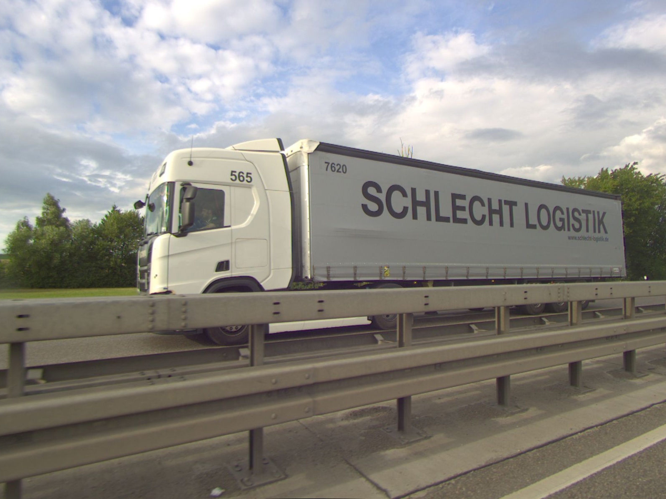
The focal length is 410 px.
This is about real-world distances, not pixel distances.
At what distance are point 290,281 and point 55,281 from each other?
69120 mm

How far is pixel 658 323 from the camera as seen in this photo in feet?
18.1

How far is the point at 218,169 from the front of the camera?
757 cm

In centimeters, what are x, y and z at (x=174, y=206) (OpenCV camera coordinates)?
(-277, -71, 704)

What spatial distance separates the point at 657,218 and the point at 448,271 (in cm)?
4038

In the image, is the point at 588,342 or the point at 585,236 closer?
the point at 588,342

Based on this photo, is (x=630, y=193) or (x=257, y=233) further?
(x=630, y=193)

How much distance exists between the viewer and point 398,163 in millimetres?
9941

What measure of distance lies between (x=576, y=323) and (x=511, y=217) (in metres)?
8.10

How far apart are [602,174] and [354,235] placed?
3464 cm

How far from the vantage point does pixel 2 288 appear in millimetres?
56296

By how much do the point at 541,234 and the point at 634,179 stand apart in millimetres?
28214

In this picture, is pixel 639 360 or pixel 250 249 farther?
pixel 250 249

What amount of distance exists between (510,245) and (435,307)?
385 inches

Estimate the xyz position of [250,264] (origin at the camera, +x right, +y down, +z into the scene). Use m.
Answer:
(-1.57, 0.27, 7.74)

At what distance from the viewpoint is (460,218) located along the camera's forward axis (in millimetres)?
10965

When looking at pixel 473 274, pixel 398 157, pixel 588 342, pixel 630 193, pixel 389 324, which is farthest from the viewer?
pixel 630 193

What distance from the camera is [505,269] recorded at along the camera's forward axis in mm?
11969

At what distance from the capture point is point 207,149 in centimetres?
753

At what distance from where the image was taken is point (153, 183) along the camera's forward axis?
318 inches

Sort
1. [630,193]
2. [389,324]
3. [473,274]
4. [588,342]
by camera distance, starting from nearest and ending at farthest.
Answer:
[389,324], [588,342], [473,274], [630,193]

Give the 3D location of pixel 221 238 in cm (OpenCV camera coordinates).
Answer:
(-205, -20, 747)

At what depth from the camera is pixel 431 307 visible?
338cm
